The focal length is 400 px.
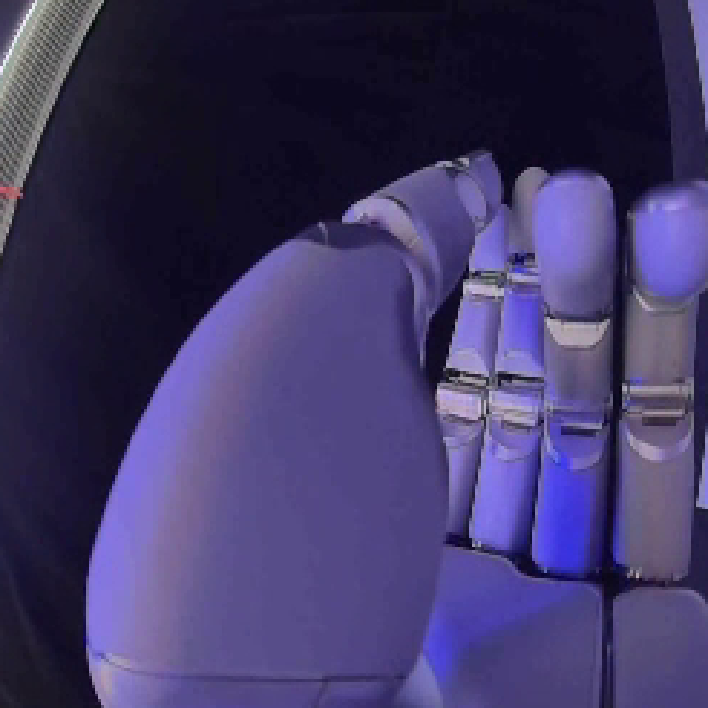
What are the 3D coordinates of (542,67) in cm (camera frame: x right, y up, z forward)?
(32.8, 40.6, 56.6)

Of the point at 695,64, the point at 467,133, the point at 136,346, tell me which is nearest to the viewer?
the point at 695,64

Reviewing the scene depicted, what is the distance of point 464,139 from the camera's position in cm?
60.9

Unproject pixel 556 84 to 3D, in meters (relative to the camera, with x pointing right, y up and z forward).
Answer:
(0.347, 0.373, 0.555)

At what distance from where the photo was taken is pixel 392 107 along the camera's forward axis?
0.660m

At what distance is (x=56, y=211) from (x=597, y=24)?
4.873ft

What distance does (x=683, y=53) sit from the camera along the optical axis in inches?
10.05

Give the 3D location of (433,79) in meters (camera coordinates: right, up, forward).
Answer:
(0.139, 0.403, 0.637)

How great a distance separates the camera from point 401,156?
2.124ft

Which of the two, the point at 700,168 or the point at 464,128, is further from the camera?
the point at 464,128

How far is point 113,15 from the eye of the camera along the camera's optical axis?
1098 mm

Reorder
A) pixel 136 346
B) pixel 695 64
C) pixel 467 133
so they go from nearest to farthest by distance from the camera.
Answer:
pixel 695 64 < pixel 467 133 < pixel 136 346

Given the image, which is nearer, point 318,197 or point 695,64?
point 695,64

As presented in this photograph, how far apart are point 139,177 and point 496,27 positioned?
87.3 cm

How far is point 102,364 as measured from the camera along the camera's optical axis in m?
0.856

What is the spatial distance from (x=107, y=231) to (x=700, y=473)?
1.177m

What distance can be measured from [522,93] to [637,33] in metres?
0.266

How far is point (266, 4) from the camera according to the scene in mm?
804

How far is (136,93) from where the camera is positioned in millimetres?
944

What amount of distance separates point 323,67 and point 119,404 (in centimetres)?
74.7

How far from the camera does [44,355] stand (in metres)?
0.940

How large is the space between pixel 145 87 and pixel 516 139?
99.4 centimetres
